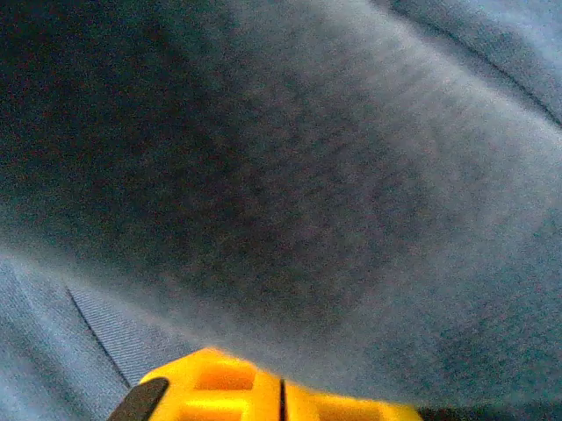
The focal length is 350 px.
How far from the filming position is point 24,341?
0.350 ft

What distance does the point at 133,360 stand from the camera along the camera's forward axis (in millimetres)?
104

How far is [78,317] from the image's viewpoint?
0.353 ft

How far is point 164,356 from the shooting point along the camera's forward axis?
102 millimetres

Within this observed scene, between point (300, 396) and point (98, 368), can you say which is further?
point (98, 368)

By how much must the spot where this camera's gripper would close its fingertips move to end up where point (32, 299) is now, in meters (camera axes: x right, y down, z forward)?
(-0.081, -0.006, 0.018)

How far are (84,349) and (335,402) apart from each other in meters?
0.09

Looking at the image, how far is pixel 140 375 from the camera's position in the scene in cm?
10.2

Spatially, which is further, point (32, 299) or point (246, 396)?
point (32, 299)

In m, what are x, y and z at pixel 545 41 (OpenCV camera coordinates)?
(0.071, -0.045, 0.090)

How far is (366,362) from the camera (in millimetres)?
67

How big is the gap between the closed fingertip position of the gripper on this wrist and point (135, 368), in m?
0.05

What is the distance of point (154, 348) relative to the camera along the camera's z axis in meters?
0.10

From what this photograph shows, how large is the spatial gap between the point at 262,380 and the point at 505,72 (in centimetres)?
10.2

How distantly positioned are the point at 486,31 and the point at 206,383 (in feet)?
0.38

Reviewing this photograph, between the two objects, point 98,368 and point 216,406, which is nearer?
point 216,406

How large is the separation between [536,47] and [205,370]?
11.4 centimetres

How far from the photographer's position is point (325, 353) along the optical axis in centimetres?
6.6

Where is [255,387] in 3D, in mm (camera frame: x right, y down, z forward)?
(-4, 31, 61)

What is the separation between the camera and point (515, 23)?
92 millimetres

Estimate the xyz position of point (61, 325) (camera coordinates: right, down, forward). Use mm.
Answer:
(-68, 36, 107)
